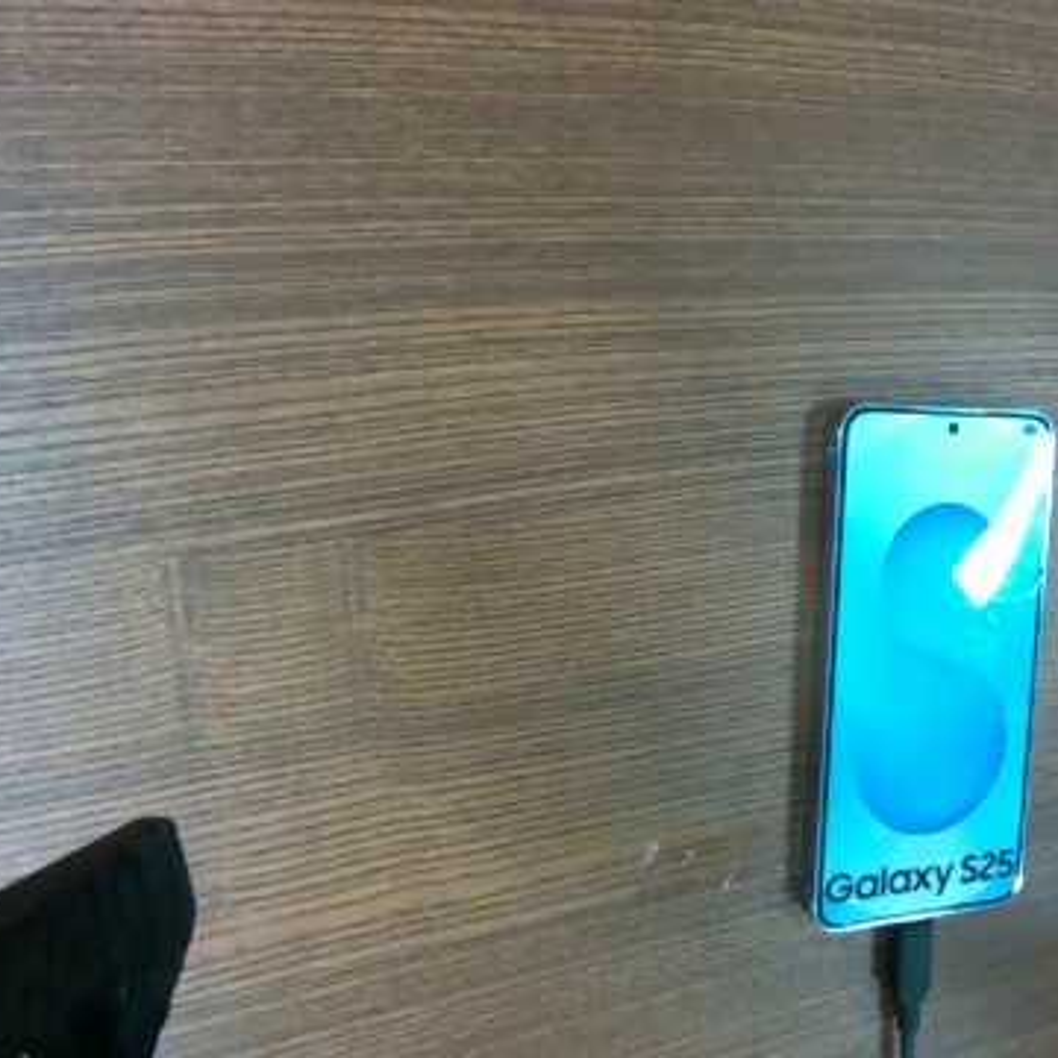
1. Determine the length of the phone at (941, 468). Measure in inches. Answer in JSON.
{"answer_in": 5.7}
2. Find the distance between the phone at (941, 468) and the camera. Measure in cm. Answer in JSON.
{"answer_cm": 25.9}
